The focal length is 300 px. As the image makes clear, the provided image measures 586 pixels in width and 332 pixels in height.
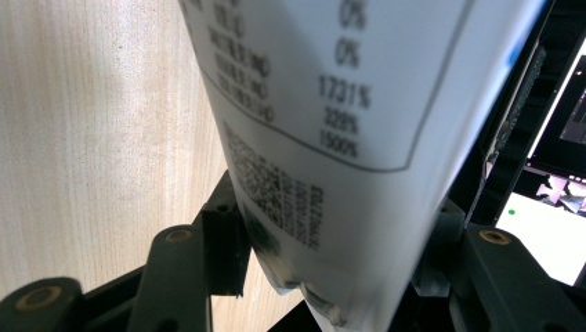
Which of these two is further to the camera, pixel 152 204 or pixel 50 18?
pixel 152 204

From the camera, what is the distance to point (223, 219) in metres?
0.079

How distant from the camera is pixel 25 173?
0.137m

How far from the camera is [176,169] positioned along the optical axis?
200 mm

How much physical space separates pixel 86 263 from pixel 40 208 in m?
0.046

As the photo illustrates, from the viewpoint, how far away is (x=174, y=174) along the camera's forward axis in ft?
0.659

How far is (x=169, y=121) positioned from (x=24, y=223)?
0.285ft

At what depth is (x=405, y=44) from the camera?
3.6cm

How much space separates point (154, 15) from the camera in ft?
0.511

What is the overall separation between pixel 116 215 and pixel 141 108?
2.59 inches

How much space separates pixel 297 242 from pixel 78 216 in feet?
0.495

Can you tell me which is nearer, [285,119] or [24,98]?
[285,119]

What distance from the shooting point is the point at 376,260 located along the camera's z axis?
62mm

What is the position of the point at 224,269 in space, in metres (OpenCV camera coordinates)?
(-0.018, 0.028, 0.080)

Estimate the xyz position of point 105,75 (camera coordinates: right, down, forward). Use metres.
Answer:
(-0.093, -0.045, 0.148)

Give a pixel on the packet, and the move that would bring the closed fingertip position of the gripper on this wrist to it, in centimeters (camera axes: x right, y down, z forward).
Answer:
(325, 139), offset (-0.4, -1.1, -6.6)

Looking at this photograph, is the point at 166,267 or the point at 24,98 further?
the point at 24,98

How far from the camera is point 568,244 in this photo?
39.38 inches
